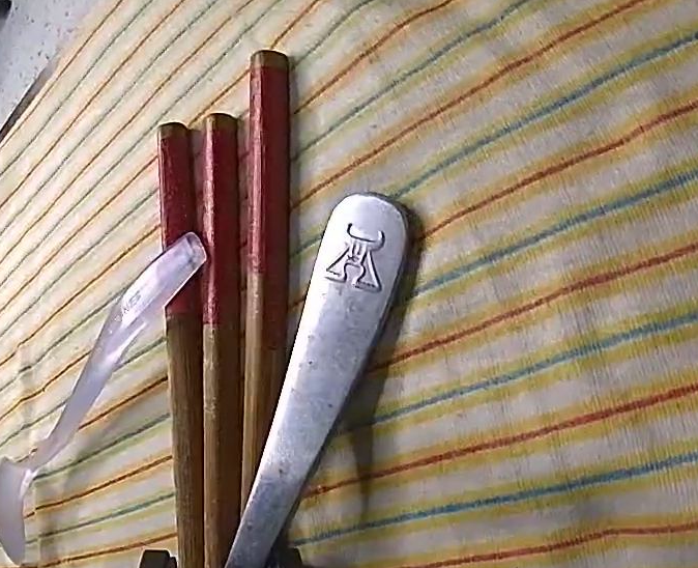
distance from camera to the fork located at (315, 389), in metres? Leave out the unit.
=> 0.110
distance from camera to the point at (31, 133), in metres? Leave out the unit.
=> 0.197
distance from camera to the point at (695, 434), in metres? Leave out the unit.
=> 0.078
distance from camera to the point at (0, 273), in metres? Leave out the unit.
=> 0.210
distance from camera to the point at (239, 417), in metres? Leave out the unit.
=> 0.131
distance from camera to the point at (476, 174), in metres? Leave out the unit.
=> 0.103
